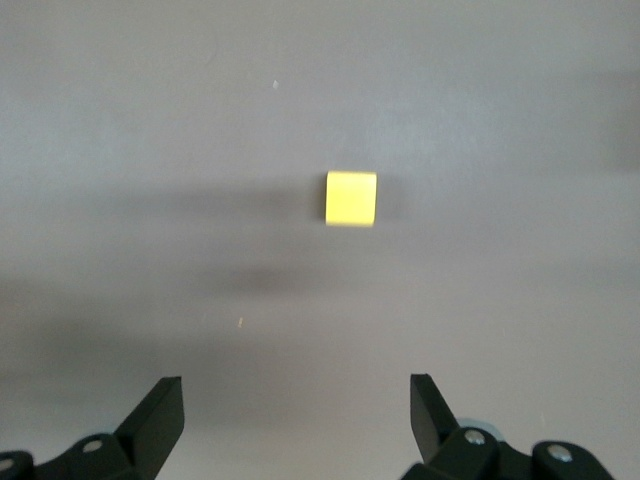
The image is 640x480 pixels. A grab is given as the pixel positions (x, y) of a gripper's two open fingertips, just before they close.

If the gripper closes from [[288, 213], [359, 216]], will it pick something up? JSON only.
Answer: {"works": false, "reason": "finger_hits_object"}

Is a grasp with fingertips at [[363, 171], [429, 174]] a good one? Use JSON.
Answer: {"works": false, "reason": "finger_hits_object"}

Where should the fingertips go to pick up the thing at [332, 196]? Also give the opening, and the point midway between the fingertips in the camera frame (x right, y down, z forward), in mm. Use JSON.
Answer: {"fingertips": [[318, 195], [382, 196]], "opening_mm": 68, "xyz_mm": [30, -49, 415]}

